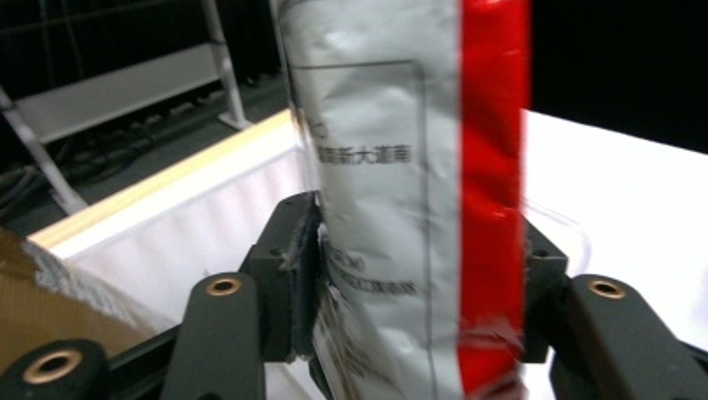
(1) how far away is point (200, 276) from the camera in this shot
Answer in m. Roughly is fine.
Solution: Point (200, 276) sits about 0.17m away.
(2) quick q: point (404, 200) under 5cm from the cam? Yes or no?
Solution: no
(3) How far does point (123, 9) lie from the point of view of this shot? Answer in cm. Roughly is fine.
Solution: I'd estimate 139cm.
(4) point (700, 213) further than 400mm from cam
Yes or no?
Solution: no
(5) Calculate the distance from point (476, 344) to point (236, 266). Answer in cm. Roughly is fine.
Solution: I'd say 14cm.
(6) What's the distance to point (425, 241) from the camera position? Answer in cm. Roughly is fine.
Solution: Its depth is about 7cm.
